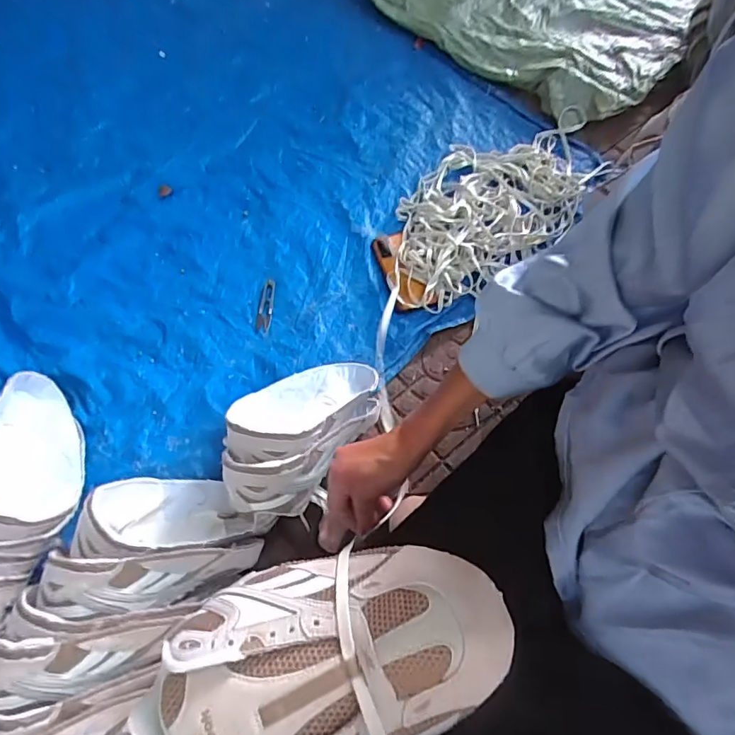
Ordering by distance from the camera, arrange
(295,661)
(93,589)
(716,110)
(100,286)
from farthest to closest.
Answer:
(100,286) → (93,589) → (295,661) → (716,110)

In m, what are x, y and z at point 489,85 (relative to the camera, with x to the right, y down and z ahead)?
(0.273, -0.626, 1.066)

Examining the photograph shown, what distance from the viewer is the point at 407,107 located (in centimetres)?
106.7

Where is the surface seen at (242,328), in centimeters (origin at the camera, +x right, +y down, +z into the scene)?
(-21.3, -6.7, 83.4)

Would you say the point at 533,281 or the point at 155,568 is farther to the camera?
the point at 155,568

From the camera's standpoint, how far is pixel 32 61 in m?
1.084

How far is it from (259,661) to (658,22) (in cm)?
154.9

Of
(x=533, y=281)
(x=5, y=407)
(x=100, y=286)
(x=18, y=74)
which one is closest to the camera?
(x=533, y=281)

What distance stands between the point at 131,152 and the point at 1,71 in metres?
0.390

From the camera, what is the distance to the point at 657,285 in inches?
11.90

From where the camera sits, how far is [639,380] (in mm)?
345

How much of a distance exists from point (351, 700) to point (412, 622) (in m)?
0.058

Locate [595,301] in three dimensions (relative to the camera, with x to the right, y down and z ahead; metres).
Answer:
(0.168, -0.049, 0.347)

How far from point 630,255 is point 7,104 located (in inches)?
50.21

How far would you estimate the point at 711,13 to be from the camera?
1023 mm

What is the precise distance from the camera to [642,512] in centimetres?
30.2

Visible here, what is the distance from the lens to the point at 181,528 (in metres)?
0.682

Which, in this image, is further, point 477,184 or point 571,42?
point 571,42

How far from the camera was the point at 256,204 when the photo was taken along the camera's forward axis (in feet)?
3.114

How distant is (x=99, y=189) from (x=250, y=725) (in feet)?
3.255

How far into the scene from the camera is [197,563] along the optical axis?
1.856ft

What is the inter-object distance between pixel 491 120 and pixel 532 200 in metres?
0.253

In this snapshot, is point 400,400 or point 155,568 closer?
point 155,568
